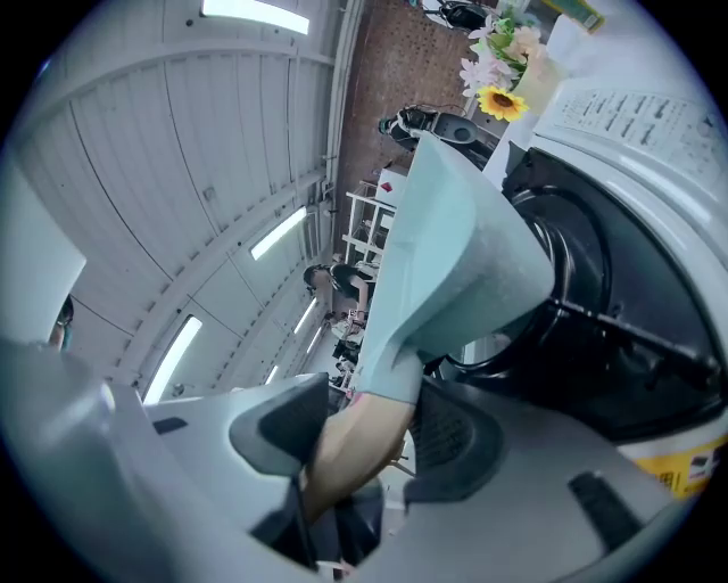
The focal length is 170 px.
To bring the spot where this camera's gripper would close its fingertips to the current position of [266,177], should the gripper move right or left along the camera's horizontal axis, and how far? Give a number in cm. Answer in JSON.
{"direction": "left", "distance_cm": 145.7}

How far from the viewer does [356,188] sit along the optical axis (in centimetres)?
330.3

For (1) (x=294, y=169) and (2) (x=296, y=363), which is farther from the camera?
(2) (x=296, y=363)

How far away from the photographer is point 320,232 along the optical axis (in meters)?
3.863

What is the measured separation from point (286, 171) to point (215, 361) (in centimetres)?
344.4

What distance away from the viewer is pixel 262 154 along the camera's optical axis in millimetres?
1720

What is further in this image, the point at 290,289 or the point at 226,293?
the point at 290,289

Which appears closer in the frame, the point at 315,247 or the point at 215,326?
the point at 215,326

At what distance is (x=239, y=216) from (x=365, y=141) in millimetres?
2471

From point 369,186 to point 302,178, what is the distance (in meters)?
1.301

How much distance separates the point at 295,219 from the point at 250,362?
3.362 metres

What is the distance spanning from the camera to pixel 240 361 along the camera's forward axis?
280.2 centimetres

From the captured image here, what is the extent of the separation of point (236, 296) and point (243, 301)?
0.248 meters

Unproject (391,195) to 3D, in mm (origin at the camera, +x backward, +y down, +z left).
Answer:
(-2565, -1591, -403)

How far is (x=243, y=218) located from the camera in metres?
1.960

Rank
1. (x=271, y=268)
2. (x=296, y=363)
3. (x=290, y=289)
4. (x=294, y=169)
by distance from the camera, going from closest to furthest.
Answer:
(x=294, y=169) < (x=271, y=268) < (x=290, y=289) < (x=296, y=363)

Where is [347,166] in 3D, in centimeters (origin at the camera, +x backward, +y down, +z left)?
(-298.3, -252.7, 39.3)

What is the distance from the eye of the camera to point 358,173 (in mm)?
3039

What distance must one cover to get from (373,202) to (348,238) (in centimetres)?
103.7

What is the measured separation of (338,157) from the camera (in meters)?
2.795

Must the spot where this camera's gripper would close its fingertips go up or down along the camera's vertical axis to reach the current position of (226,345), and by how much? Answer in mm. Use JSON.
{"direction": "down", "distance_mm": 896}

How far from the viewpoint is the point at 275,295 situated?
366.4cm

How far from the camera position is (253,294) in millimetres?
2877

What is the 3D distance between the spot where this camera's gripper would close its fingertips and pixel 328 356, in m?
5.361

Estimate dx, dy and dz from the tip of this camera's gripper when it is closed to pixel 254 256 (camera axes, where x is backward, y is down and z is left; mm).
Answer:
(-1938, -539, 1510)

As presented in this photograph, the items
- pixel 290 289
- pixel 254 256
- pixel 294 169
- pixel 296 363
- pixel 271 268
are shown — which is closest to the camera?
pixel 254 256

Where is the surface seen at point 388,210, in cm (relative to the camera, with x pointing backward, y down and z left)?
(-281.8, -144.7, -37.2)
